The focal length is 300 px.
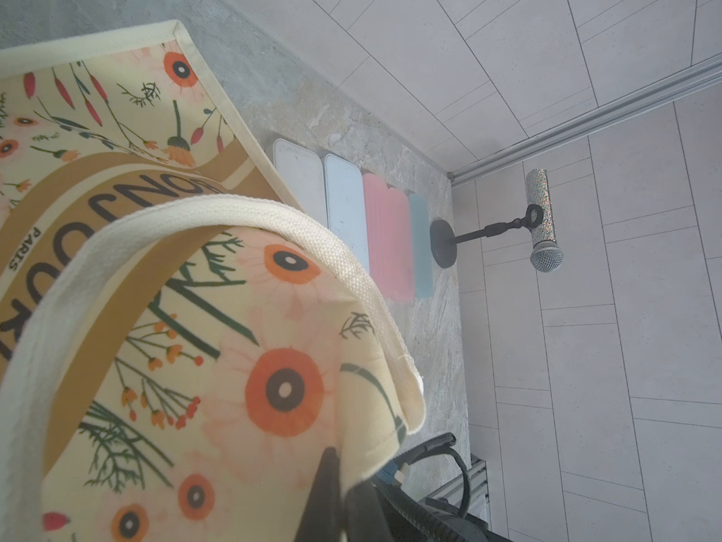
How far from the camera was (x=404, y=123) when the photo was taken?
0.688 meters

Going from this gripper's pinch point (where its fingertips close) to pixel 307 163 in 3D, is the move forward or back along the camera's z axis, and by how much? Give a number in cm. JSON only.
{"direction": "forward", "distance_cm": 36.4}

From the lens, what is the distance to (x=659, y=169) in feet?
2.139

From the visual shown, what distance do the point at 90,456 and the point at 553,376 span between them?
2.712 feet

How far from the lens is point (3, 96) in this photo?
0.208 m

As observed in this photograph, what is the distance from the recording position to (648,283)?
0.638m

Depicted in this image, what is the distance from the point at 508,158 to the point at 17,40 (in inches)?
34.49

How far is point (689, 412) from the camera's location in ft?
1.919

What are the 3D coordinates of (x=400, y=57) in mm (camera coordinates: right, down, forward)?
(65, -342, 539)

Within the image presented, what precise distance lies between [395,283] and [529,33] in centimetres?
43.9

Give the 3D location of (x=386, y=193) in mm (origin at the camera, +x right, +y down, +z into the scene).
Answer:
(48, -142, 613)

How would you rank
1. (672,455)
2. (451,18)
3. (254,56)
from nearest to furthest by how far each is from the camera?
(254,56), (451,18), (672,455)

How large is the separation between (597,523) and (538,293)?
457 mm

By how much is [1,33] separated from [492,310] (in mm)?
907

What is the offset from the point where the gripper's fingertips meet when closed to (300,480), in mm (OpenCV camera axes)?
(-16, 17, 12)

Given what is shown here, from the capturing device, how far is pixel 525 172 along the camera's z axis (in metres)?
0.797

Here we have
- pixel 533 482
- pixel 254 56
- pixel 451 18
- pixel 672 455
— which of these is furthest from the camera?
pixel 533 482

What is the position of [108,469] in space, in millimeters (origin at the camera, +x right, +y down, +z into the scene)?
(-108, 79, 118)

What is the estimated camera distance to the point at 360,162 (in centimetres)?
58.5

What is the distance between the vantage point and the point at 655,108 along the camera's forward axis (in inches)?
26.33

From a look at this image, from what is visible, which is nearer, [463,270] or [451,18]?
[451,18]

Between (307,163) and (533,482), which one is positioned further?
(533,482)

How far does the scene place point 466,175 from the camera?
0.864 m

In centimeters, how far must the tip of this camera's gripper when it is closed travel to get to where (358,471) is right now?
1.6

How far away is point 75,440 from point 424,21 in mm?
602

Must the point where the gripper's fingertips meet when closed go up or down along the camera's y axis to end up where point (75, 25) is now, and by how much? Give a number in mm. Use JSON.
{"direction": "up", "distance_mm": 276}

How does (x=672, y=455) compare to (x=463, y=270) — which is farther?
(x=463, y=270)
